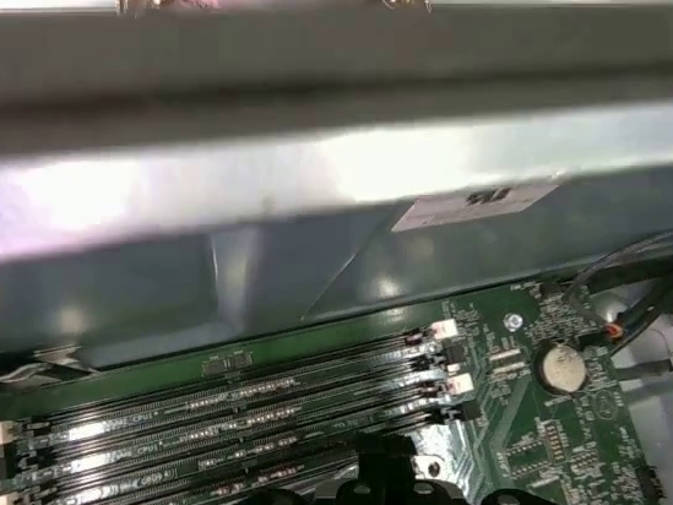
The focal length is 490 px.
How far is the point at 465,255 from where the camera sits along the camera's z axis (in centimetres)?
13.5

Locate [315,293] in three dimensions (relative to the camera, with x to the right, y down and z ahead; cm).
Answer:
(-0.6, 1.1, 13.5)

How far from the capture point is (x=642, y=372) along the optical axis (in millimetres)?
231

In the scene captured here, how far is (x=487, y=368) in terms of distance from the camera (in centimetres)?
19.9

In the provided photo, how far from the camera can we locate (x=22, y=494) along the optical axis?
5.60 inches

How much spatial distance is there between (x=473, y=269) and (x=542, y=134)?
0.117 meters

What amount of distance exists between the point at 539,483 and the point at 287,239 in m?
0.168

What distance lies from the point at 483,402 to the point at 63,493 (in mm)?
153

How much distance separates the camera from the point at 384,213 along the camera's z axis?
0.083 metres

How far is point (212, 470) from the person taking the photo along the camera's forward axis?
0.544 ft

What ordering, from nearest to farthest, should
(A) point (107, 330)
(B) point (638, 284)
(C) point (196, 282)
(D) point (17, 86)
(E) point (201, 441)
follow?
(D) point (17, 86) < (C) point (196, 282) < (A) point (107, 330) < (E) point (201, 441) < (B) point (638, 284)

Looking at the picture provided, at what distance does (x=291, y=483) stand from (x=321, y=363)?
4.4 cm

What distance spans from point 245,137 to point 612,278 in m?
0.252

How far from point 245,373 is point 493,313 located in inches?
4.20

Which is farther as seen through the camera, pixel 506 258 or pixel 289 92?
pixel 506 258

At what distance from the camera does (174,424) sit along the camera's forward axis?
0.549 ft

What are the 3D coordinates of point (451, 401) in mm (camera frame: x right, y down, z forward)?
(43, 56, 178)

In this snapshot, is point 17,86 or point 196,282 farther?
point 196,282

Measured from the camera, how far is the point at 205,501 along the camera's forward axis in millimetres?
163

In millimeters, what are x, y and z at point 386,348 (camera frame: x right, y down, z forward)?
(20, 38, 189)

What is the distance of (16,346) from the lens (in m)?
0.131

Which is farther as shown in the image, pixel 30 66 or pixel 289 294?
pixel 289 294

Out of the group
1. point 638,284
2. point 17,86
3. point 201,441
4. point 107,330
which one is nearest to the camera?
point 17,86
